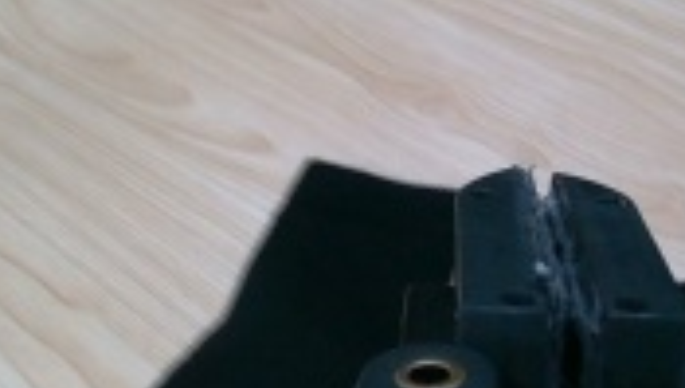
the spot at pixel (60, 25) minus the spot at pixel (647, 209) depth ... 119 mm
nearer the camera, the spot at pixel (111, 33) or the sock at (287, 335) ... The sock at (287, 335)
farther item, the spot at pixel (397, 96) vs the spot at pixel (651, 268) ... The spot at pixel (397, 96)
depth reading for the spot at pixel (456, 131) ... 344 mm
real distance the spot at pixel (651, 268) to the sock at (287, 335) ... 220 mm
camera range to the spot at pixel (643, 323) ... 74 mm
